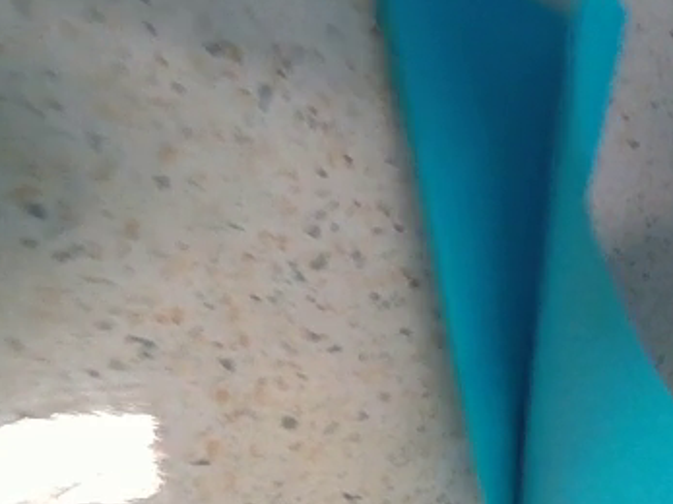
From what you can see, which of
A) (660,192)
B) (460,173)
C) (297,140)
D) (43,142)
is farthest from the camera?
(660,192)

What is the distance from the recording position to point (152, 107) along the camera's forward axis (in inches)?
4.68

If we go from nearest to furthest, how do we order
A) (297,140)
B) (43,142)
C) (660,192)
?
(43,142) → (297,140) → (660,192)

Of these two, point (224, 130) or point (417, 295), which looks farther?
point (417, 295)

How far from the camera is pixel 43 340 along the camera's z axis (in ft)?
0.396

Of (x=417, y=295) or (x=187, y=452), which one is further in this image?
(x=417, y=295)

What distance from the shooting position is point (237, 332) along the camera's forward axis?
5.63 inches

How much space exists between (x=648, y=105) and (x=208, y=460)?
0.152 metres

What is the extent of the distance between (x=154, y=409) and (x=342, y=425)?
48mm

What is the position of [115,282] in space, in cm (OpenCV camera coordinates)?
(-3.5, 0.5, 12.5)

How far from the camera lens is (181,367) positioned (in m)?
0.138

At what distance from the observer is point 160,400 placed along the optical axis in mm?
137

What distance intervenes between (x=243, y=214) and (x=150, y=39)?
0.034 metres

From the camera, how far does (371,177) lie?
15.1cm

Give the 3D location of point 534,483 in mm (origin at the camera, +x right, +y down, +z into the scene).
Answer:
(47, 55, 174)

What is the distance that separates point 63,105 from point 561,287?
0.105m

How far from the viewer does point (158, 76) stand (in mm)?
118

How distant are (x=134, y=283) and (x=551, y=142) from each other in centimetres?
10.2

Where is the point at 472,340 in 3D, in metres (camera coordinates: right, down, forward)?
(0.033, 0.022, 0.182)

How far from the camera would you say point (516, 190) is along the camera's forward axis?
0.173 m

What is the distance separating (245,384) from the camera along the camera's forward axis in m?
0.149

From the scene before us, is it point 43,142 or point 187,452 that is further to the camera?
point 187,452

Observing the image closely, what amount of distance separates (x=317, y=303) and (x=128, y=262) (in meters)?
0.041
